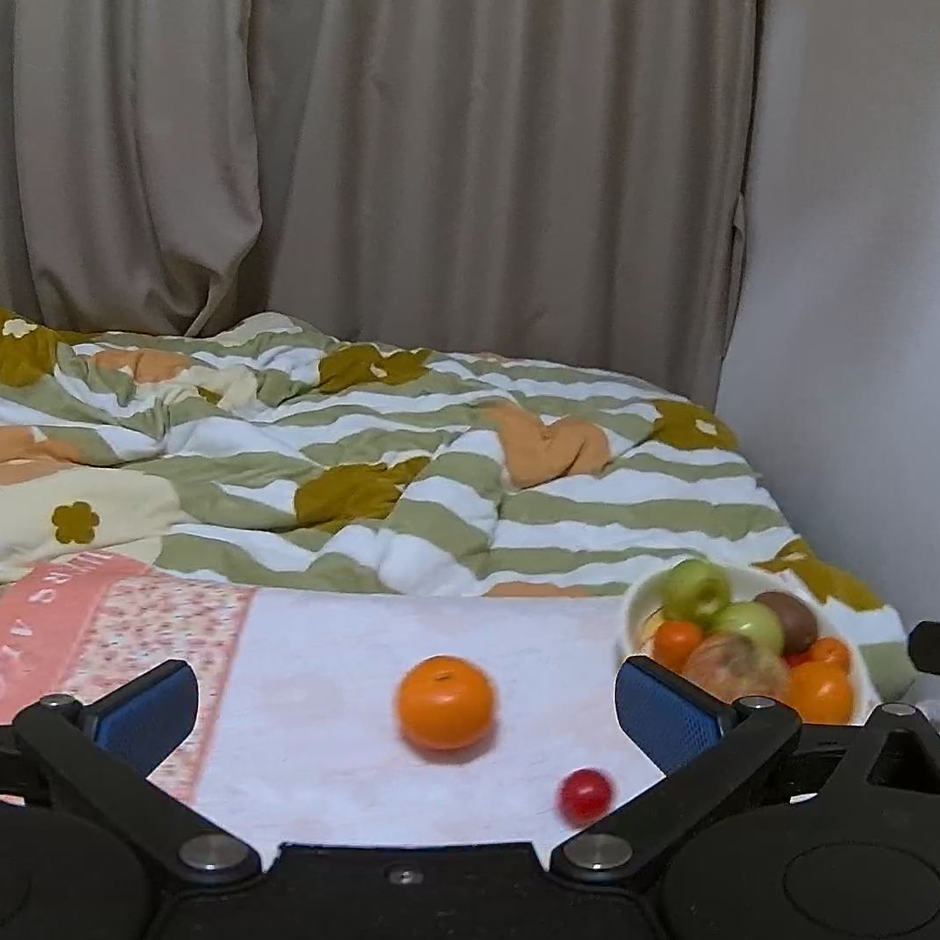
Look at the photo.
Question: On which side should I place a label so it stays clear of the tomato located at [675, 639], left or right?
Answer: Left.

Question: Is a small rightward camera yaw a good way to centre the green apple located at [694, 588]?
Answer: Yes.

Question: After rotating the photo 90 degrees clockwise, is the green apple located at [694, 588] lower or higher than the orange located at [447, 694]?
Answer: Lower.

